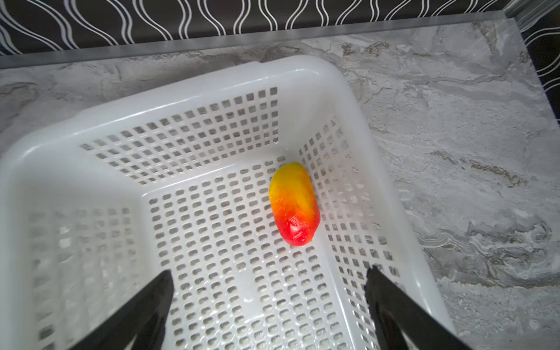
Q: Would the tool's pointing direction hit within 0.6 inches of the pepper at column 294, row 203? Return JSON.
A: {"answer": false}
